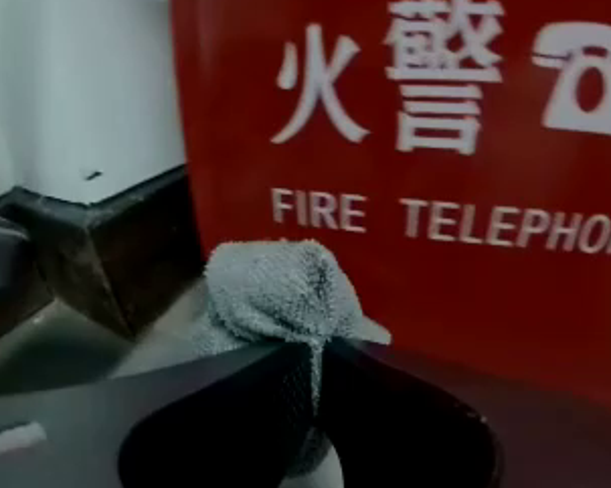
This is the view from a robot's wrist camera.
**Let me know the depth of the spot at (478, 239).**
Depth: 12.1 centimeters.

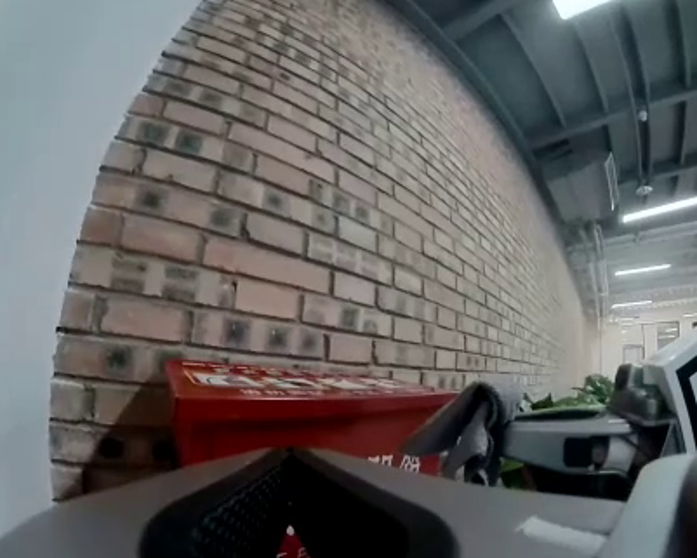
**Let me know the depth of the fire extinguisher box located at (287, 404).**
Depth: 17.8 centimeters.

